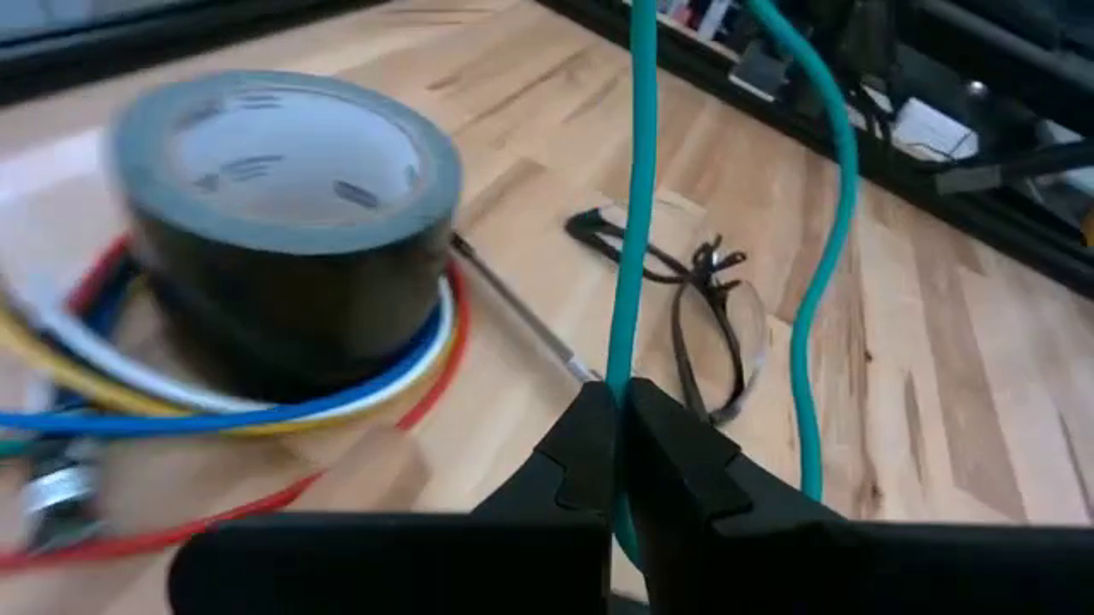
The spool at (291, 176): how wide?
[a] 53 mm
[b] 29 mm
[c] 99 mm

c

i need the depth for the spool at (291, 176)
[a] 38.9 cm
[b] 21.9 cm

b

